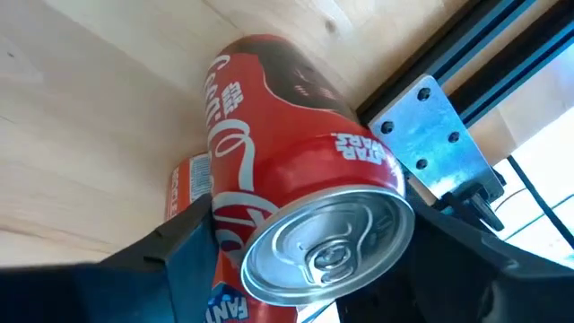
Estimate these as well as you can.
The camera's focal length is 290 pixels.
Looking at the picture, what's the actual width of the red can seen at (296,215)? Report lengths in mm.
~52 millimetres
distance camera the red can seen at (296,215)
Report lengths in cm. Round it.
~8 centimetres
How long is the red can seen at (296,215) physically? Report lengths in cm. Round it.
~12 centimetres
